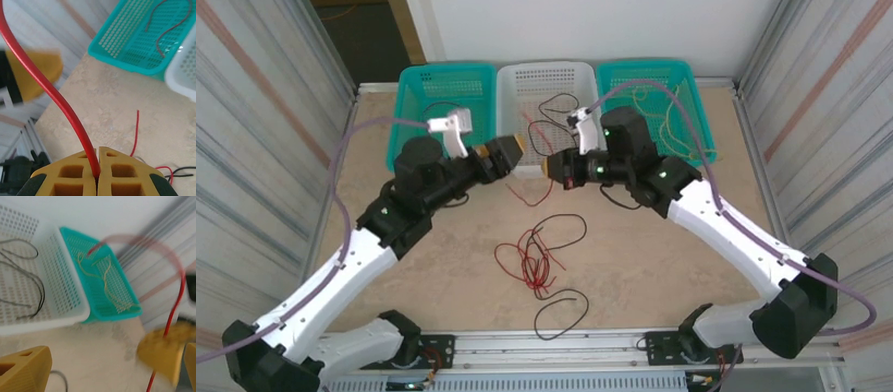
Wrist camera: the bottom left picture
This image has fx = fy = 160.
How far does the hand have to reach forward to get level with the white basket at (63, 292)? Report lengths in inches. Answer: 12.9 in
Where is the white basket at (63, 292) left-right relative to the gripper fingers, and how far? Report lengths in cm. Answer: Left: 14.6 cm
